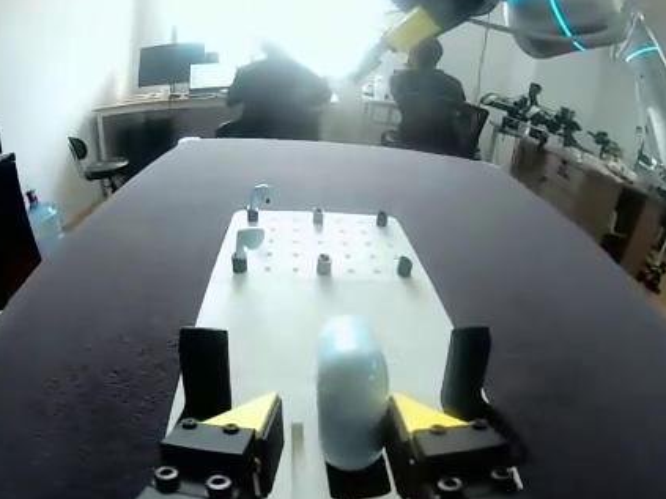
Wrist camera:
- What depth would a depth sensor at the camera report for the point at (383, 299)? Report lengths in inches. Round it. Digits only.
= 8
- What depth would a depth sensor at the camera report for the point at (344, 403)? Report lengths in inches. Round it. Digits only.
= 3
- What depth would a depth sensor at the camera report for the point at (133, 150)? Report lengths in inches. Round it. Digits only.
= 81
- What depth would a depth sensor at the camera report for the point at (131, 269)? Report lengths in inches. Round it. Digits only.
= 9
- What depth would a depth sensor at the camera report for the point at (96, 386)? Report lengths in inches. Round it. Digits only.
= 5
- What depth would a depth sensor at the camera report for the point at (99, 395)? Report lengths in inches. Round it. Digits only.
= 5
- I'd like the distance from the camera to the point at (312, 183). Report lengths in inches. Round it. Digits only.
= 16
